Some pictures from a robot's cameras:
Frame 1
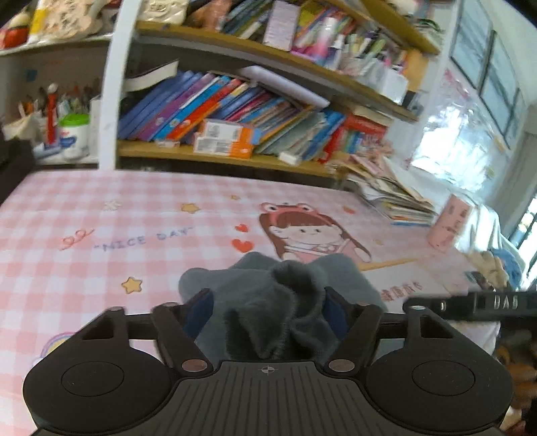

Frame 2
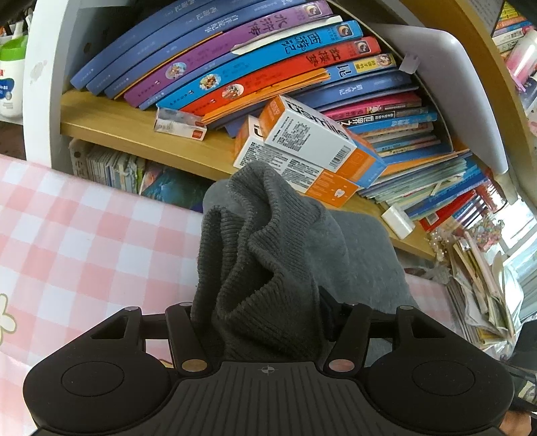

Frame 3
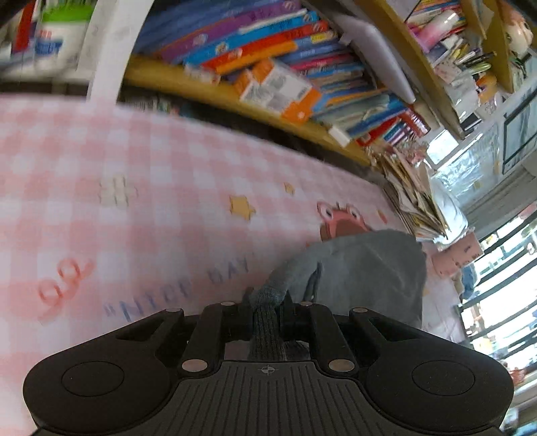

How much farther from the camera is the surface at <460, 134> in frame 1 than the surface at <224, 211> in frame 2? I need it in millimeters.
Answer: 1223
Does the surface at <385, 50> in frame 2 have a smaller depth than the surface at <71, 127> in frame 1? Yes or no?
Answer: Yes.
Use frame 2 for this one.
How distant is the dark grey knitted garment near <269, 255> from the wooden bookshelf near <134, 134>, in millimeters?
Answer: 191
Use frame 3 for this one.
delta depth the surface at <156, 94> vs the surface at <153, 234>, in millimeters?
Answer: 139
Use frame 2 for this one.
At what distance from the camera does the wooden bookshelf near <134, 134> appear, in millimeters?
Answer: 200
